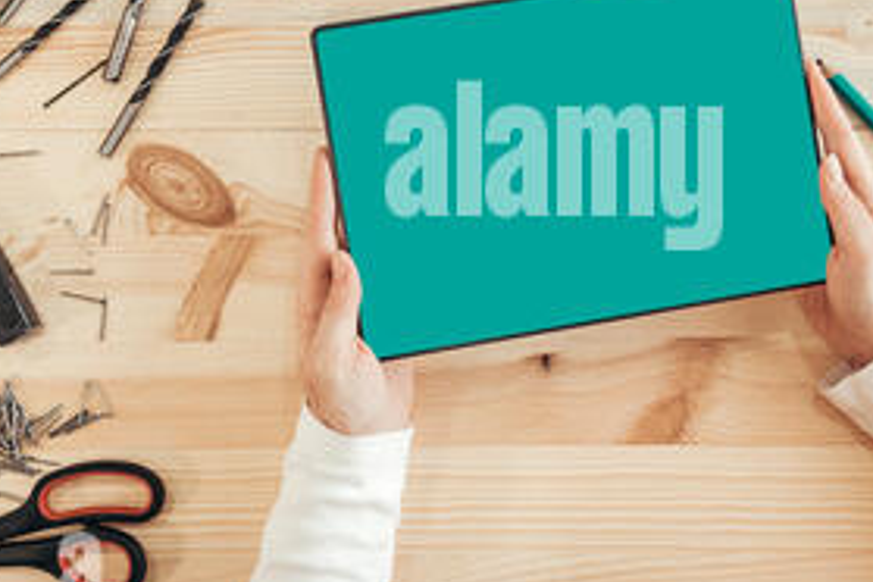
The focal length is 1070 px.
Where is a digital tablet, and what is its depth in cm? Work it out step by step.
Pixel: (571, 158)
Opposite edges: (339, 195), (808, 114)
Span in the image = sqrt((808 - 339)^2 + (195 - 114)^2) = 476 px
Actual span ≈ 25.6 cm
Distance = focal length * actual span / span in the image = 1070 * 25.6 / 476 = 57.5 cm
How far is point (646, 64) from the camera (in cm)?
57.6
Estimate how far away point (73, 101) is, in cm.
63.3
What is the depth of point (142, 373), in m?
0.61
